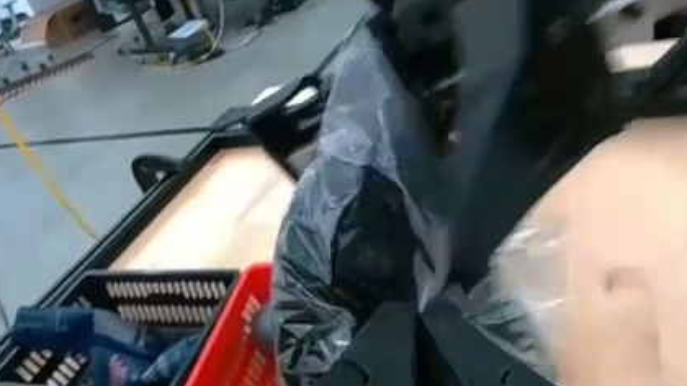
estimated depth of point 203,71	4.34 metres
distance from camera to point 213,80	4.06 metres
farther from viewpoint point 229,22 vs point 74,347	Point 229,22
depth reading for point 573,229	0.40 metres
